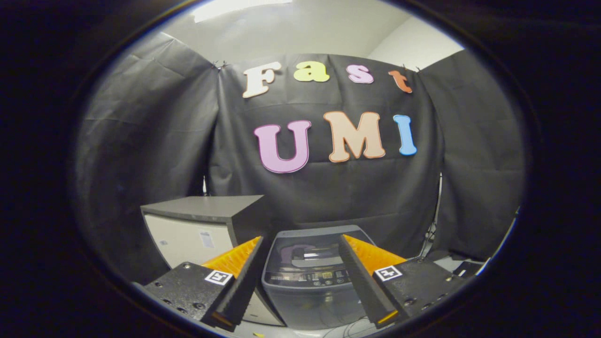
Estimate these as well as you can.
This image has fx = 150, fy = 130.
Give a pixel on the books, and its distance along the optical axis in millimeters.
Not visible.
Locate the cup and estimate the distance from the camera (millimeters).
Not in the image.
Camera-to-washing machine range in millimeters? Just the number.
281
